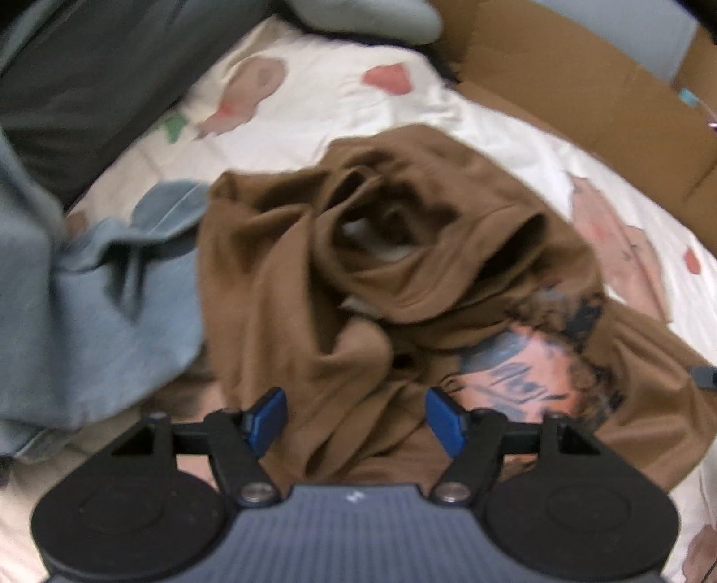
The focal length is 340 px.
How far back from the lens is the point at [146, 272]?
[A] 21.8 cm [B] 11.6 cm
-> [A]
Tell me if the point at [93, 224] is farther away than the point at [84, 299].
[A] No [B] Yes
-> [B]
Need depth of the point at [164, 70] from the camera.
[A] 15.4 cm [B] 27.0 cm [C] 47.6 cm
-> [B]
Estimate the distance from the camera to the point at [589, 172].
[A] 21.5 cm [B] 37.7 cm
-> [B]
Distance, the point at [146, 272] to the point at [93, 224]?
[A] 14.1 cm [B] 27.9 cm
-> [A]
